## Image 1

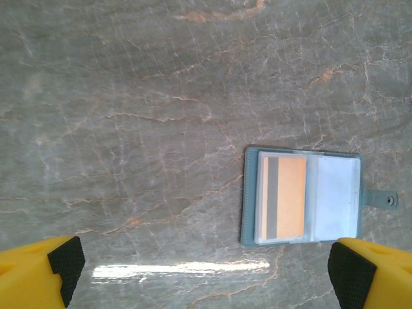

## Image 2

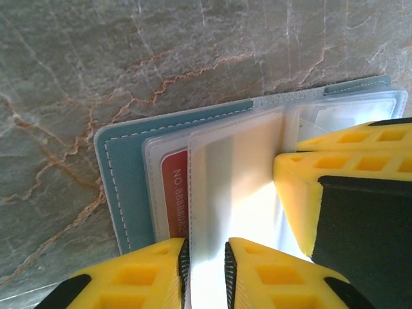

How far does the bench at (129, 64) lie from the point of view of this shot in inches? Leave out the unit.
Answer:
2.8
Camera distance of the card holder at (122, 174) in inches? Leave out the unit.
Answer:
3.2
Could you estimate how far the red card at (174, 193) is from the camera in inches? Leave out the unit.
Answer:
3.4
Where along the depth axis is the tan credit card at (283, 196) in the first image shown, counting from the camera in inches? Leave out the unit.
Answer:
10.6
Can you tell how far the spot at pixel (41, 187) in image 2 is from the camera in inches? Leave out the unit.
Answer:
2.8
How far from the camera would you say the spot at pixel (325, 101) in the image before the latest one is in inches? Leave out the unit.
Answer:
11.7
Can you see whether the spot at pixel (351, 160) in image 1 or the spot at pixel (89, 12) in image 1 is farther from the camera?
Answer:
spot at pixel (351, 160) in image 1
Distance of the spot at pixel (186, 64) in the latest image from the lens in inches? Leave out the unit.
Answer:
3.2
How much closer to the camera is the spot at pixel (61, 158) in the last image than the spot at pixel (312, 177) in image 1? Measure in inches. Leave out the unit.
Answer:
8.3
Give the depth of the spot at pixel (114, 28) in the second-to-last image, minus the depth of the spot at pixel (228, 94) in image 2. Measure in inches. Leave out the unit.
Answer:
5.4
